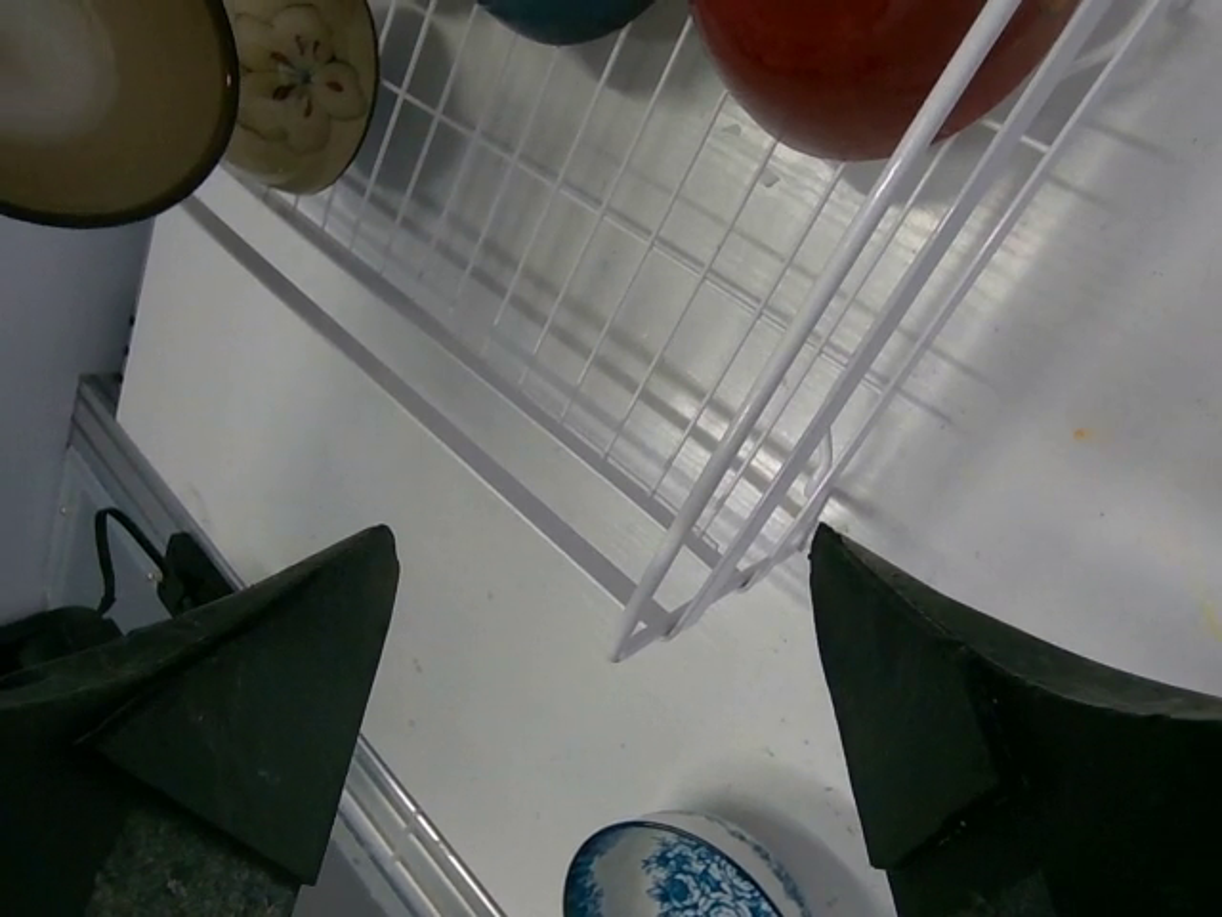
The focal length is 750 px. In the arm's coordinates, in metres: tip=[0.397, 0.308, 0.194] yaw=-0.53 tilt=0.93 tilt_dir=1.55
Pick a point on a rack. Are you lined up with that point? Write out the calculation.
Rack: pixel (701, 300)
Where the gripper would land if lowered vertically: (701, 516)
Offset right in the picture ≈ -0.072 m
Offset up in the picture ≈ 0.068 m
Picture right, in the arm's axes = (cos(yaw), sin(yaw)) = (cos(-0.53), sin(-0.53)) = (0.863, -0.506)
Picture up, in the arm's axes = (-sin(yaw), cos(yaw)) = (0.506, 0.863)
Move = offset right × picture right + offset up × picture up = -0.072 × (0.863, -0.506) + 0.068 × (0.506, 0.863) = (-0.028, 0.095) m
Goal = tip + move = (0.397, 0.308) + (-0.028, 0.095) = (0.369, 0.403) m
Distance to move = √((-0.028)² + 0.095²) = 0.099 m
Lined up (within 0.02 m)? 0.099 ≥ 0.02, so no
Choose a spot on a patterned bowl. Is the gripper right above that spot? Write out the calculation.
Patterned bowl: pixel (669, 864)
Where the gripper would land if lowered vertically: (701, 516)
Offset right in the picture ≈ -0.083 m
Offset up in the picture ≈ -0.194 m
Picture right, in the arm's axes = (cos(yaw), sin(yaw)) = (cos(-0.53), sin(-0.53)) = (0.863, -0.506)
Picture up, in the arm's axes = (-sin(yaw), cos(yaw)) = (0.506, 0.863)
Move = offset right × picture right + offset up × picture up = -0.083 × (0.863, -0.506) + (-0.194) × (0.506, 0.863) = (-0.170, -0.125) m
Goal = tip + move = (0.397, 0.308) + (-0.170, -0.125) = (0.227, 0.183) m
Distance to move = √((-0.170)² + (-0.125)²) = 0.211 m
Lined up (within 0.02 m)? 0.211 ≥ 0.02, so no
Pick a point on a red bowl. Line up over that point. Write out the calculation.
Red bowl: pixel (833, 75)
Where the gripper would land if lowered vertically: (701, 516)
Offset right in the picture ≈ 0.015 m
Offset up in the picture ≈ 0.115 m
Picture right, in the arm's axes = (cos(yaw), sin(yaw)) = (cos(-0.53), sin(-0.53)) = (0.863, -0.506)
Picture up, in the arm's axes = (-sin(yaw), cos(yaw)) = (0.506, 0.863)
Move = offset right × picture right + offset up × picture up = 0.015 × (0.863, -0.506) + 0.115 × (0.506, 0.863) = (0.071, 0.092) m
Goal = tip + move = (0.397, 0.308) + (0.071, 0.092) = (0.468, 0.400) m
Distance to move = √(0.071² + 0.092²) = 0.116 m
Already lined up (within 0.02 m)? 0.116 ≥ 0.02, so no
